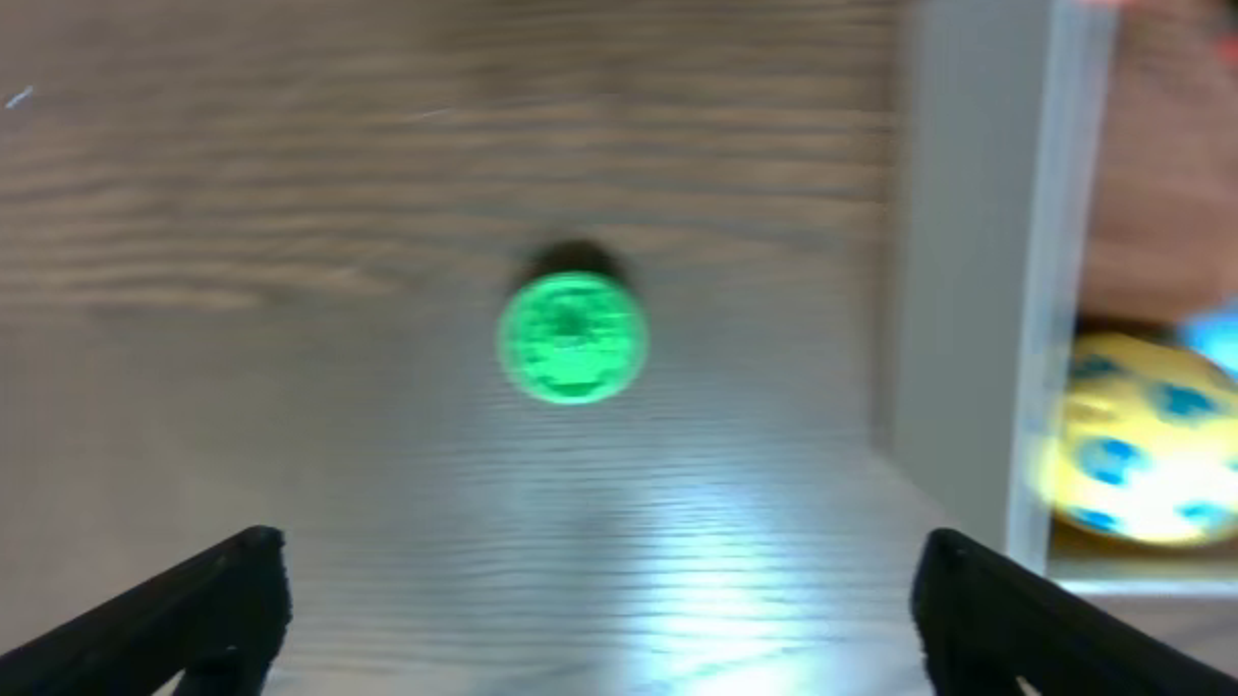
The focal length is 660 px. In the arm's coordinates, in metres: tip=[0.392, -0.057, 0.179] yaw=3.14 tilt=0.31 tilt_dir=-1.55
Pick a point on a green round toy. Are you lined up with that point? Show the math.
Green round toy: at (575, 338)
Going straight down, the gripper lands at: (594, 358)
Offset right in the image ≈ -0.007 m
Offset up in the image ≈ 0.008 m
Image right, in the arm's axes = (cos(yaw), sin(yaw)) = (cos(3.14), sin(3.14)) = (-1.000, 0.002)
Image up, in the arm's axes = (-sin(yaw), cos(yaw)) = (-0.002, -1.000)
Move = offset right × image right + offset up × image up = -0.007 × (-1.000, 0.002) + 0.008 × (-0.002, -1.000) = (0.007, -0.008) m
New position = tip + move = (0.392, -0.057) + (0.007, -0.008) = (0.399, -0.065) m
Length of the move = √(0.007² + (-0.008)²) = 0.011 m
Lined up (within 0.02 m)? 0.011 < 0.02, so yes
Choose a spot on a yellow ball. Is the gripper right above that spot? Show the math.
Yellow ball: at (1141, 454)
Going straight down, the gripper lands at: (594, 358)
Offset right in the image ≈ 0.151 m
Offset up in the image ≈ -0.011 m
Image right, in the arm's axes = (cos(yaw), sin(yaw)) = (cos(3.14), sin(3.14)) = (-1.000, 0.002)
Image up, in the arm's axes = (-sin(yaw), cos(yaw)) = (-0.002, -1.000)
Move = offset right × image right + offset up × image up = 0.151 × (-1.000, 0.002) + (-0.011) × (-0.002, -1.000) = (-0.151, 0.011) m
New position = tip + move = (0.392, -0.057) + (-0.151, 0.011) = (0.241, -0.046) m
Length of the move = √((-0.151)² + 0.011²) = 0.151 m
Lined up (within 0.02 m)? 0.151 ≥ 0.02, so no
